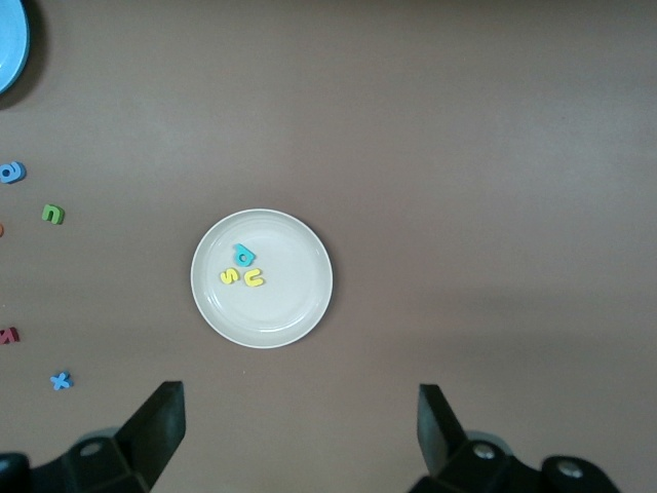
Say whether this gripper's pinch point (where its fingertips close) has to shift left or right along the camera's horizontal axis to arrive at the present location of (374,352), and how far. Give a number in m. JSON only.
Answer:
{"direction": "right", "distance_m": 0.075}

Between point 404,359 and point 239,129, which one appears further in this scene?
point 404,359

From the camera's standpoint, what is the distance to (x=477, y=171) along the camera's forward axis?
0.55 meters

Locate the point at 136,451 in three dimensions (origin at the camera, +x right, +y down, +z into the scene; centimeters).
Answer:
(-5.6, 5.9, 11.3)

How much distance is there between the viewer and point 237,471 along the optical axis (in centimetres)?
61.8

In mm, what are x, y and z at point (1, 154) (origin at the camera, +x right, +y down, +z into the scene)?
(-471, -134, 562)

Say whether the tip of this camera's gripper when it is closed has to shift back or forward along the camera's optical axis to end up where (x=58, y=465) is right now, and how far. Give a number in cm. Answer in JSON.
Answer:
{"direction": "back", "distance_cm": 6.1}

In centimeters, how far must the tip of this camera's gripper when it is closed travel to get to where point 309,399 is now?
46.8

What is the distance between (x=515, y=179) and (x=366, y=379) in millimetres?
360

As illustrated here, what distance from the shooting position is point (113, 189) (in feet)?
1.86

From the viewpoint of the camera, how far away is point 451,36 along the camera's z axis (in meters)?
0.53

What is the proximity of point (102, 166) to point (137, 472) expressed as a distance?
55.3 cm

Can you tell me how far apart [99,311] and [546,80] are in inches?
28.34

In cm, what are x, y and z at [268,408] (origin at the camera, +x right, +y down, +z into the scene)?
(-9.5, 24.4, 60.3)

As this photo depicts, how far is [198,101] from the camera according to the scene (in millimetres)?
548

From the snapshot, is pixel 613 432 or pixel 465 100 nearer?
pixel 465 100

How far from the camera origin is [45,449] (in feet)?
2.03

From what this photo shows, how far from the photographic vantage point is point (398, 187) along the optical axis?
55.8 centimetres

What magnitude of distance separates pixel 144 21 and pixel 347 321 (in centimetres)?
50.5

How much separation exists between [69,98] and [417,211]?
20.22 inches

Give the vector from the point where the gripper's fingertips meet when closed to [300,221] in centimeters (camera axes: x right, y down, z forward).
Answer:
(-3.3, -9.8, 40.2)

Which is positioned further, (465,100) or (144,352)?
(144,352)

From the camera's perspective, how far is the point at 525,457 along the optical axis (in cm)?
60.2

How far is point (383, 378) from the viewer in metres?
0.59

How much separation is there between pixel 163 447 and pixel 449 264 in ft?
1.62
